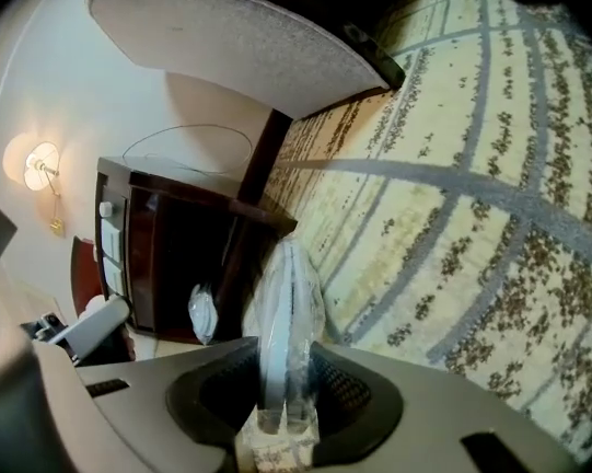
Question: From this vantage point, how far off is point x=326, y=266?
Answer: approximately 26.1 cm

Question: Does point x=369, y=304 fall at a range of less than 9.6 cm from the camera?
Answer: nope

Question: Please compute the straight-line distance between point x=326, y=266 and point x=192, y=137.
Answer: approximately 82.1 cm

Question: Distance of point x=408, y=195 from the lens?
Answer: approximately 17.3 cm

